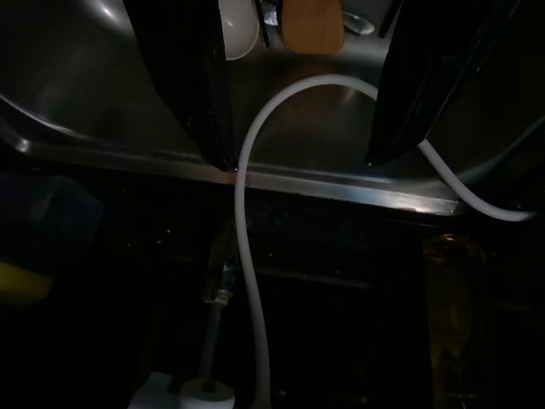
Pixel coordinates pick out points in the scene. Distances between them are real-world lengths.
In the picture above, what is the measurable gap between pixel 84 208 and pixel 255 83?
0.27m

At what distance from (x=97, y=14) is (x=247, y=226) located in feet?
1.07

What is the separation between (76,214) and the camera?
0.41 m

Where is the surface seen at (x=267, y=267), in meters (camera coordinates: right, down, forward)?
(-0.009, 0.083, 0.441)

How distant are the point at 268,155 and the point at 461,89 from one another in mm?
346

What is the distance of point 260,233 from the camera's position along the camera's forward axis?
17.80 inches

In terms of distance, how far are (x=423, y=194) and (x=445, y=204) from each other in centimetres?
2.9

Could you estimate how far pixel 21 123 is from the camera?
0.38 meters

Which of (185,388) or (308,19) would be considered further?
(308,19)

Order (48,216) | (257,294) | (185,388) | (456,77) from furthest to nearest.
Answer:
(48,216) → (257,294) → (185,388) → (456,77)

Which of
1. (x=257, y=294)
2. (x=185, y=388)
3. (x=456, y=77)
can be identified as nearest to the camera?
(x=456, y=77)

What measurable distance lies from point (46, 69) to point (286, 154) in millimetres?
287

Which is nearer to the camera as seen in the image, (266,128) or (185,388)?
(185,388)

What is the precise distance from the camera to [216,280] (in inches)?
14.36

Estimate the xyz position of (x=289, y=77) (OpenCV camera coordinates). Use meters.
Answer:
(0.019, -0.170, 0.454)

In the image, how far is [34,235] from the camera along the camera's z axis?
376mm

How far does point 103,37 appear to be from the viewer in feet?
1.39

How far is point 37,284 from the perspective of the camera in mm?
379

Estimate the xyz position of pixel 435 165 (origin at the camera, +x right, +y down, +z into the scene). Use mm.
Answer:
(161, -39, 337)

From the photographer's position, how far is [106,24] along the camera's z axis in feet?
1.39

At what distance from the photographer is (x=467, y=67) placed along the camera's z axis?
60 millimetres

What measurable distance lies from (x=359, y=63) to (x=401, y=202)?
204mm

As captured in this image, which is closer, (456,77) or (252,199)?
(456,77)
